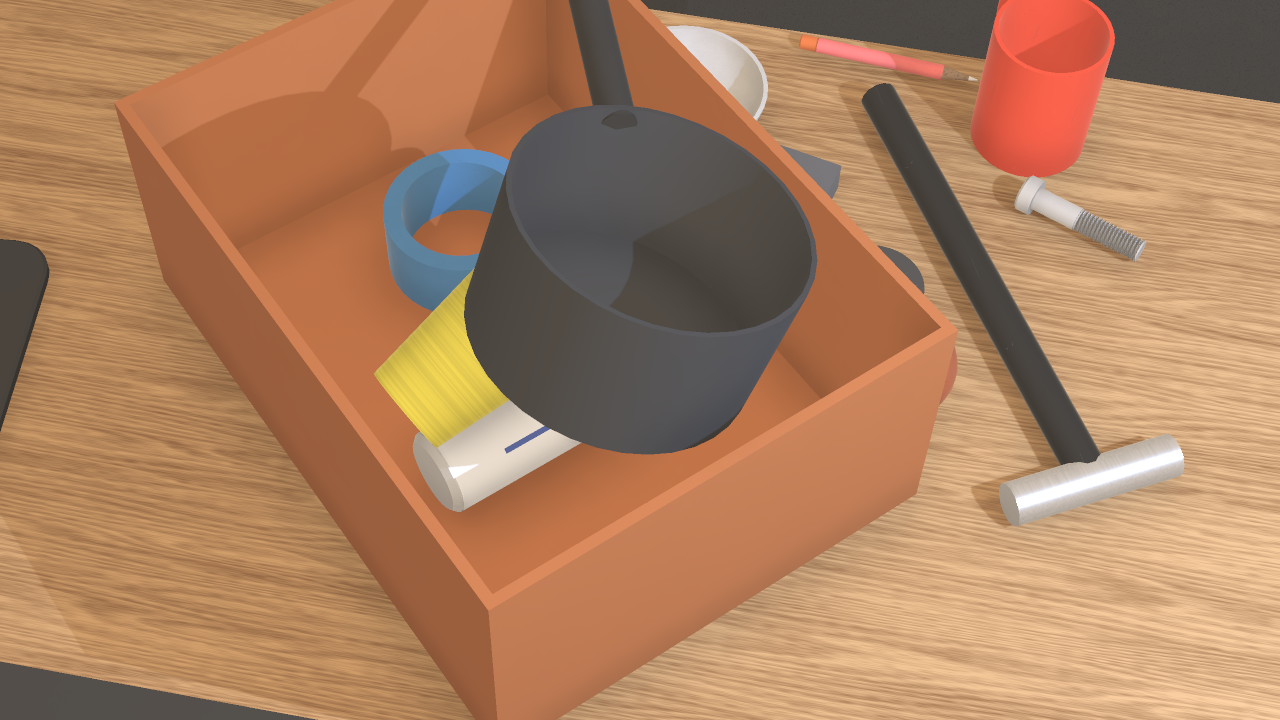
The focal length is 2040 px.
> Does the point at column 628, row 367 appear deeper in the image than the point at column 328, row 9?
No
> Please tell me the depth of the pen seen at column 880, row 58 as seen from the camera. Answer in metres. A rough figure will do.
1.4 metres
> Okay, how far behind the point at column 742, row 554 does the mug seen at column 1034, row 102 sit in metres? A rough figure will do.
0.2 metres
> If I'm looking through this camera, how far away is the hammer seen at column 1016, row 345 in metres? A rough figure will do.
1.3 metres
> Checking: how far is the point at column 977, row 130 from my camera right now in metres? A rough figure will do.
1.4 metres
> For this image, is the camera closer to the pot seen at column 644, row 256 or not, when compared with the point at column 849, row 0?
Yes
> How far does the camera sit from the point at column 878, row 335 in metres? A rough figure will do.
1.2 metres
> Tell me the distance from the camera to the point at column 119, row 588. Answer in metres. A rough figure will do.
1.2 metres
